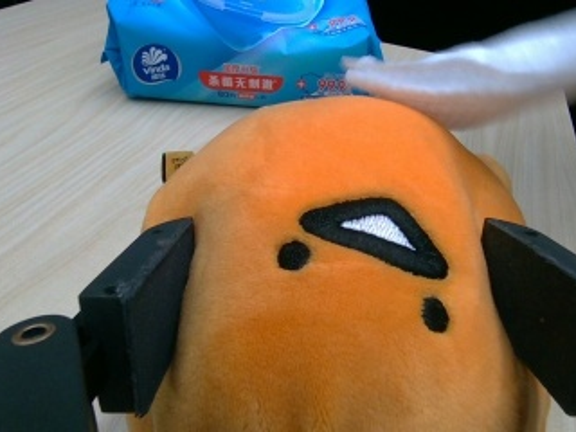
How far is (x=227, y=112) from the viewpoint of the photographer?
0.992 feet

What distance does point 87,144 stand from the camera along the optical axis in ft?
0.87

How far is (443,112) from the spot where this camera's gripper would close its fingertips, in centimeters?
5.6

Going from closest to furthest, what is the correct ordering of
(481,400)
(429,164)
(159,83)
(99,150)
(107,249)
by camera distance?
1. (481,400)
2. (429,164)
3. (107,249)
4. (99,150)
5. (159,83)

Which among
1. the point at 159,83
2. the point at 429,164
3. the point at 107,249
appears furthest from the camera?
the point at 159,83

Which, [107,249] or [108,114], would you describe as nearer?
[107,249]

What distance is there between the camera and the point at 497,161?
10.60 inches

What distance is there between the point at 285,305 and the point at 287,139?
4.0cm

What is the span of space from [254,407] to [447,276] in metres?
0.05

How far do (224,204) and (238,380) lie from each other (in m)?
0.04

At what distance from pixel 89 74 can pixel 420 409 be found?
36.9cm

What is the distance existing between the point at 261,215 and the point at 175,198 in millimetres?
29

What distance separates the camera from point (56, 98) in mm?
310

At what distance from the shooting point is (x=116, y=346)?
0.215 feet

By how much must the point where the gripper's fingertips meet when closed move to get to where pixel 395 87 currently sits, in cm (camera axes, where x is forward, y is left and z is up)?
(0.6, -1.9, 4.7)

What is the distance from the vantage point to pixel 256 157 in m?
0.09

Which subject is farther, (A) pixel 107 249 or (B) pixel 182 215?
(A) pixel 107 249

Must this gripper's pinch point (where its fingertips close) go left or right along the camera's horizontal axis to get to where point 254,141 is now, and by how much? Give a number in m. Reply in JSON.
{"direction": "left", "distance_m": 0.022}

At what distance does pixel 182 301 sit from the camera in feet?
0.28

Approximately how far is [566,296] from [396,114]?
5.7 centimetres

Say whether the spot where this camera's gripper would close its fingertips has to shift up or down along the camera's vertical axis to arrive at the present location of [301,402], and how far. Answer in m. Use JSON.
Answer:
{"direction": "down", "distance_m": 0.027}

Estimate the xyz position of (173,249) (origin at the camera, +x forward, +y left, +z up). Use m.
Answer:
(0.081, 0.023, -0.007)

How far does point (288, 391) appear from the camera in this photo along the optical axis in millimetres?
73

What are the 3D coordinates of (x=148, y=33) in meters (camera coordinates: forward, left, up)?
(0.273, 0.096, 0.126)

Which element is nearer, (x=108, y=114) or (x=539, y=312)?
(x=539, y=312)

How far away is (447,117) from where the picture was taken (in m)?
0.13

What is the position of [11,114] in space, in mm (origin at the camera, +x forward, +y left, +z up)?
(290, 201, 74)
